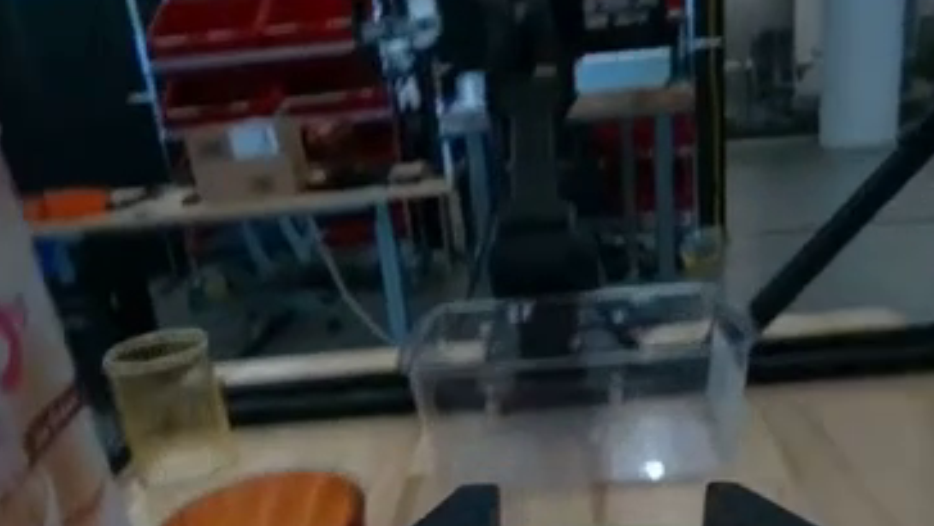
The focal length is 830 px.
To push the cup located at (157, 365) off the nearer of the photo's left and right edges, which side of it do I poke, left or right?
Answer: right
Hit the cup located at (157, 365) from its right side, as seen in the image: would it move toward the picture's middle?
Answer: no
